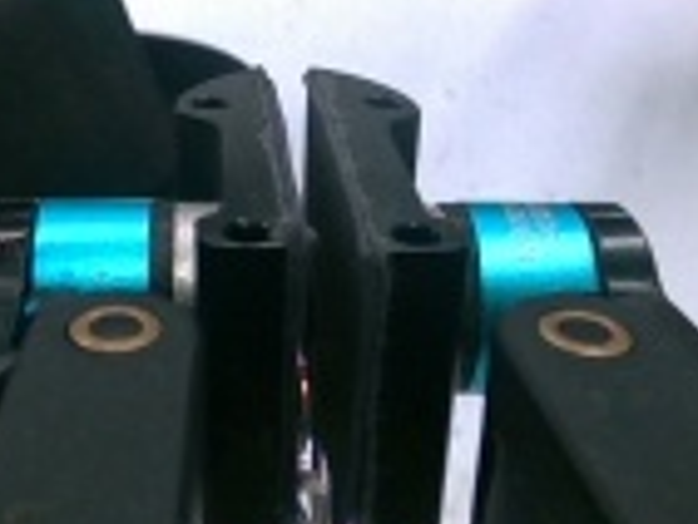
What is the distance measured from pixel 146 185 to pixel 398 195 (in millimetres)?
300

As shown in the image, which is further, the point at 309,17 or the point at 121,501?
the point at 309,17

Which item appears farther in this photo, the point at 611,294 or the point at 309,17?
the point at 309,17

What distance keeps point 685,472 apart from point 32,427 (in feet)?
0.123

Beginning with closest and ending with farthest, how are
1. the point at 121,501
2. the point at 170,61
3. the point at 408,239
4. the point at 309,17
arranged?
1. the point at 121,501
2. the point at 408,239
3. the point at 170,61
4. the point at 309,17

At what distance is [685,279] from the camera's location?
0.357 meters

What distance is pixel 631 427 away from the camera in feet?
0.224

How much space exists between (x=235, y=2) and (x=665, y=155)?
0.218 metres

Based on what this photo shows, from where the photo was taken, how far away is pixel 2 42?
1.121ft

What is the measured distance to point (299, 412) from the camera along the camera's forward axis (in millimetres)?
93

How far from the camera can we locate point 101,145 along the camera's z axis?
1.204 ft

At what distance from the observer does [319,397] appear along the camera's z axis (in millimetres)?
98

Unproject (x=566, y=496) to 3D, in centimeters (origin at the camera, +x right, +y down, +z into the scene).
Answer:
(1.3, 1.4, 6.8)

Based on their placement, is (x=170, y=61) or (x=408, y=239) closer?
(x=408, y=239)

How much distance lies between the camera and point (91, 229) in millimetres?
88

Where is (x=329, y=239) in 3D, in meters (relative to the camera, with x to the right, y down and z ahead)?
(-0.002, -0.002, 0.097)

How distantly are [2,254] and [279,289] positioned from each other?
0.077 ft

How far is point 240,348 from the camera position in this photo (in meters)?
0.086

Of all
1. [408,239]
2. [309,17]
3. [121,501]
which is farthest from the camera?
[309,17]

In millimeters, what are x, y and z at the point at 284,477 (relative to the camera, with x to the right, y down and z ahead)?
(-6, 18, 91)

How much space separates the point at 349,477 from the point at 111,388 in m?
0.030

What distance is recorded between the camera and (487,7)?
1.609 ft
